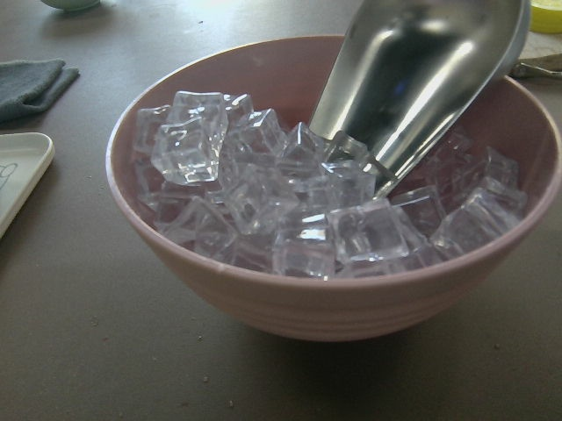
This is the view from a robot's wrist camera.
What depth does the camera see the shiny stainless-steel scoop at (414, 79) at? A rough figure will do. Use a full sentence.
The shiny stainless-steel scoop at (414, 79) lies at roughly 21 centimetres from the camera.
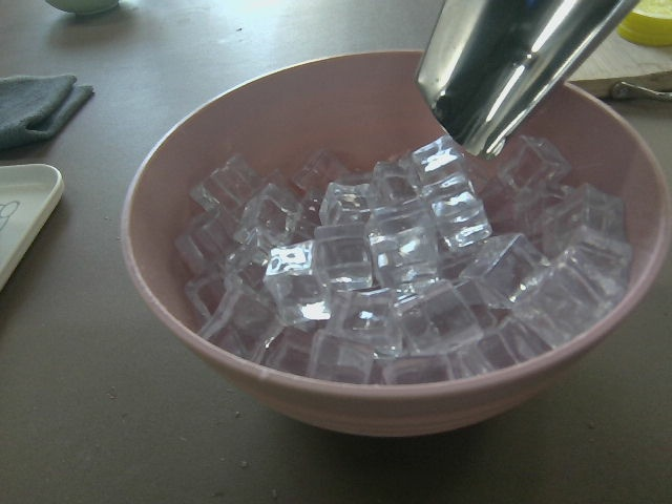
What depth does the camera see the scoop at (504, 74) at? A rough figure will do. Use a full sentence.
The scoop at (504, 74) lies at roughly 20 centimetres from the camera.
